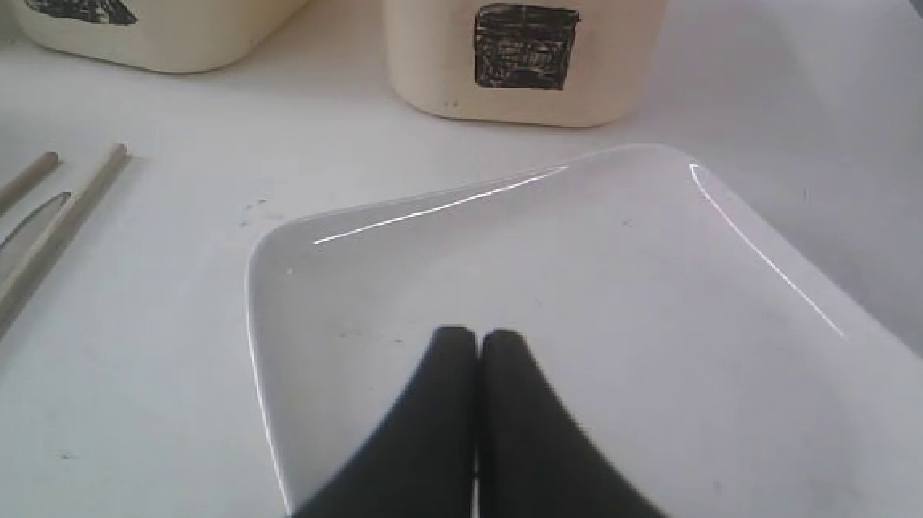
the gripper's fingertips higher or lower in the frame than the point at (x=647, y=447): higher
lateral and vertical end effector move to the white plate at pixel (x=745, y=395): 10.8 cm right / 12.1 cm down
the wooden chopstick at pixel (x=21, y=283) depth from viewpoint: 34.4 cm
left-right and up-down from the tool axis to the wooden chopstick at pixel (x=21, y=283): 19.4 cm left / 9.3 cm down
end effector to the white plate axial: 16.2 cm
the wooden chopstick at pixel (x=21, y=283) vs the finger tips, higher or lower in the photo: higher
